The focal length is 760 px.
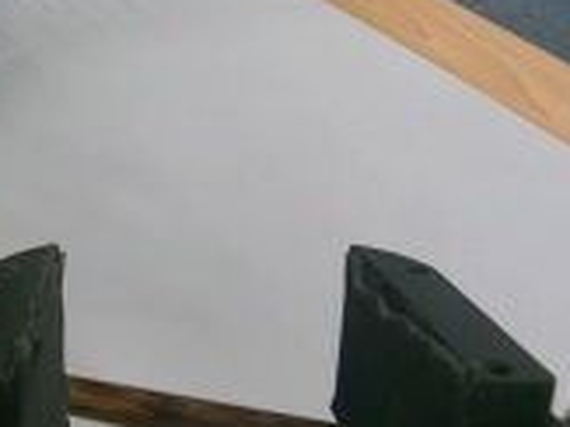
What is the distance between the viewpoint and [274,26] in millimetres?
452

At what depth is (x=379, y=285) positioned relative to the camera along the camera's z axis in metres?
0.097

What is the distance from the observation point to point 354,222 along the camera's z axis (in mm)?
361

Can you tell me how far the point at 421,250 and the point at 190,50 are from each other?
17.4cm

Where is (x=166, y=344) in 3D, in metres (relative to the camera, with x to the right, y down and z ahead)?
(-0.049, 0.054, 0.306)

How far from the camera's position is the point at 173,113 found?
396mm

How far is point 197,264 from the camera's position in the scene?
1.099 feet

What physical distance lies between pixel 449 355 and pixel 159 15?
0.403 m

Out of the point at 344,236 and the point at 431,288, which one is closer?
the point at 431,288

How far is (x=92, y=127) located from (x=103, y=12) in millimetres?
100

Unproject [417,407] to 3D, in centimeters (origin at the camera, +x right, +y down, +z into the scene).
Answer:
(1.4, 2.1, 8.3)

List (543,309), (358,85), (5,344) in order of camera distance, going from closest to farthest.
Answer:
(5,344), (543,309), (358,85)

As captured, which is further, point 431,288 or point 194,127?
point 194,127

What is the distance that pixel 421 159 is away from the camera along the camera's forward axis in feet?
1.288

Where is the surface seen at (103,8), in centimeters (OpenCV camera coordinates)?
(-10.9, -12.2, 45.0)

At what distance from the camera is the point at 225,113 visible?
0.401 meters

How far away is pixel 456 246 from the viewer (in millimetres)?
358

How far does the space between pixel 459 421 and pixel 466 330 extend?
1.1 centimetres

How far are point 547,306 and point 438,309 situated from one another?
0.887ft

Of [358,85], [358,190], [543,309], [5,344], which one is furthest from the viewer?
[358,85]

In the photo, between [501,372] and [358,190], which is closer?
[501,372]

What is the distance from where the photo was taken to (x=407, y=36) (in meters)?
0.486

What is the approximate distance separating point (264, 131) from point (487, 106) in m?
0.117
